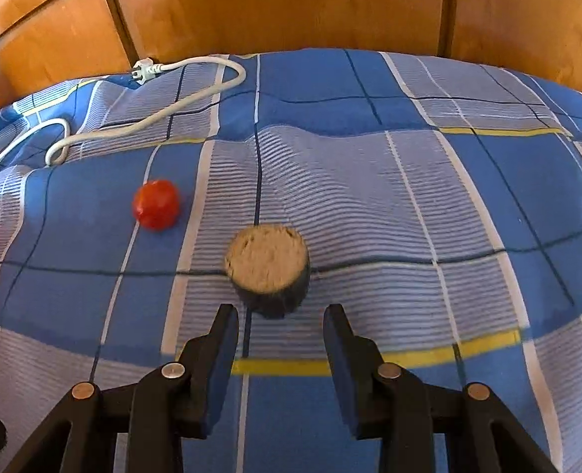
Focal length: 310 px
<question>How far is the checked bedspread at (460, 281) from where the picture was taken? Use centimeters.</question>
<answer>Somewhere near 13.2 centimeters.</answer>
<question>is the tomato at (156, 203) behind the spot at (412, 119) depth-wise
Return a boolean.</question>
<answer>False</answer>
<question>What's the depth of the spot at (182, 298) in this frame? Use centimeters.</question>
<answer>14.2 centimeters.</answer>
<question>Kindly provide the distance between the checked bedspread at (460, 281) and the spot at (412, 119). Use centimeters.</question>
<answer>About 13.6 centimeters, straight-line.</answer>
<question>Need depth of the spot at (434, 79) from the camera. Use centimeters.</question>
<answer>Roughly 24.6 centimeters from the viewpoint.</answer>
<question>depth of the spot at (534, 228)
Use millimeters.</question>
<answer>The spot at (534, 228) sits about 143 millimeters away.</answer>
